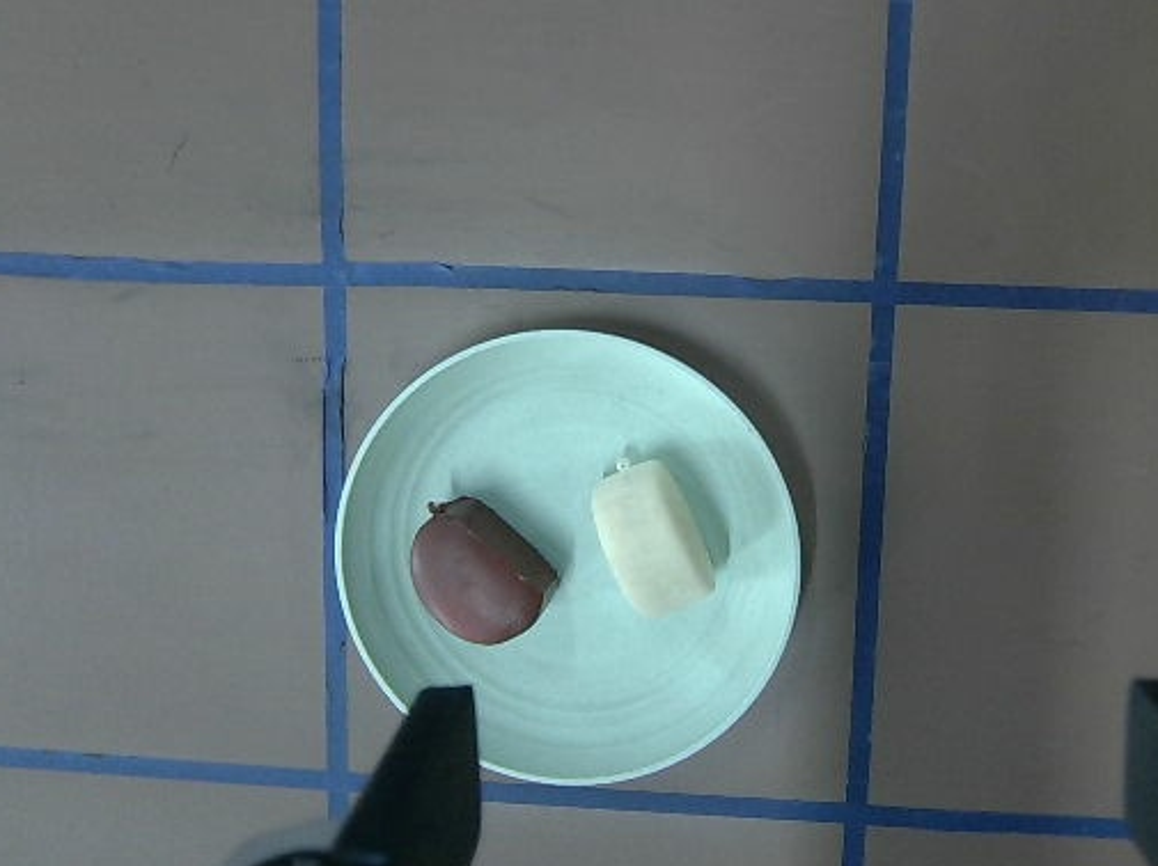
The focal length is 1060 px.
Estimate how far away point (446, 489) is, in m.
0.48
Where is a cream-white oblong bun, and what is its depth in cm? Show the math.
Location: (647, 530)
Edges: (622, 466), (679, 608)
Apparent size = √((679 - 622)² + (608 - 466)²) = 153 px
Real size ≈ 6.4 cm
Depth = focal length × real size / apparent size = 1060 × 6.4 / 153 = 44.3 cm
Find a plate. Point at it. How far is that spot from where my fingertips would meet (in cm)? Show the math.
Where the fingertips would meet: at (794, 709), depth ≈ 16.0 cm
Plate: at (606, 693), depth ≈ 48.3 cm
Forward = object depth - fingertip depth = 48.3 - 16.0 = 32.3 cm
Right of the fingertips ≈ -6.2 cm
Down from the fingertips ≈ 11.0 cm
Distance = √(forward² + right² + down²) = √(32.3² + (-6.2)² + 11.0²) = 34.7 cm
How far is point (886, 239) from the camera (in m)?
0.46
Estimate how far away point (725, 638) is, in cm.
47.4
